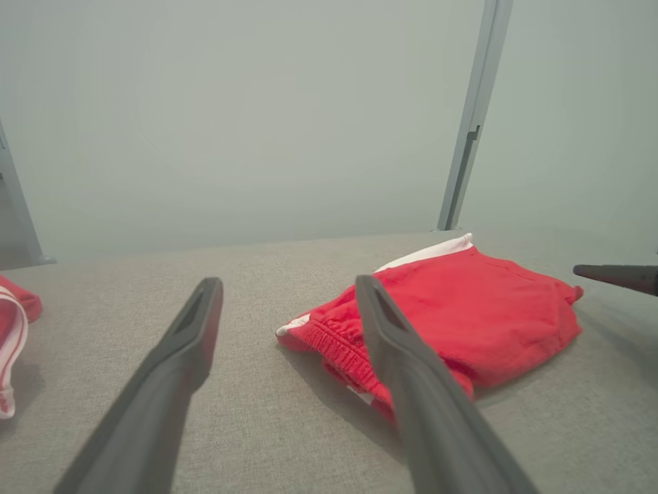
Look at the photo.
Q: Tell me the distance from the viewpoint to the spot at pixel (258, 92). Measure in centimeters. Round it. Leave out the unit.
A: 65
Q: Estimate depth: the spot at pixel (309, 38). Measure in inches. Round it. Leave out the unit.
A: 25
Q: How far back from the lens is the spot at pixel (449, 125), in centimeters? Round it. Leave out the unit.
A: 81
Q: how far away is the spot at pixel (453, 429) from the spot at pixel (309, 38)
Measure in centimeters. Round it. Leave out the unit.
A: 72
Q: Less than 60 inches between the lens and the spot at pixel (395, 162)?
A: yes
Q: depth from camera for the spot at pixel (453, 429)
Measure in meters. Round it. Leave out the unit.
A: 0.06
